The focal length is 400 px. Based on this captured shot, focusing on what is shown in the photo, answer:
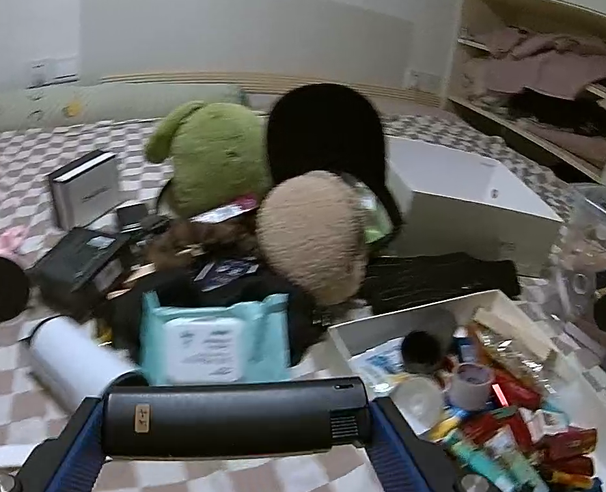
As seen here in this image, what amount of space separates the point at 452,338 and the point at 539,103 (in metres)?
1.316

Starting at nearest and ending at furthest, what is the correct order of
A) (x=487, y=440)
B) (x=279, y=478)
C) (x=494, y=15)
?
(x=279, y=478)
(x=487, y=440)
(x=494, y=15)

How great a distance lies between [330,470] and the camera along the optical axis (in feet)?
0.981

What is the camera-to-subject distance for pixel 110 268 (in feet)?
1.378

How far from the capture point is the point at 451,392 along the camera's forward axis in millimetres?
355

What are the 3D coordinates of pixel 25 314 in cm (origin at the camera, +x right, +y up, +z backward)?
(-33.3, -7.5, -39.3)

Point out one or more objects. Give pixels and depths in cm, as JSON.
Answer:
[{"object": "white cylinder bottle", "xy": [81, 363], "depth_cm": 28.4}, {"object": "matte black bar-shaped lighter", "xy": [234, 420], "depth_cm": 10.0}]

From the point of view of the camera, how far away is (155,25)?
103.5cm

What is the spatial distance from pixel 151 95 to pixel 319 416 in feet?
3.770

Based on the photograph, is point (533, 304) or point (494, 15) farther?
point (494, 15)

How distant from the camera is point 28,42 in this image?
879mm

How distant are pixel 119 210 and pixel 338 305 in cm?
36.8

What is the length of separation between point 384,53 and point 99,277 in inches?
54.10

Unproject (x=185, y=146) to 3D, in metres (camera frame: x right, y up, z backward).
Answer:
(-0.152, 0.135, -0.505)

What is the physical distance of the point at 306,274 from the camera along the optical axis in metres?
0.433

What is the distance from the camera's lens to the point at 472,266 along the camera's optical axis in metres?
0.565

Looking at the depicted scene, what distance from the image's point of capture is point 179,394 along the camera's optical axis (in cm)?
10.3
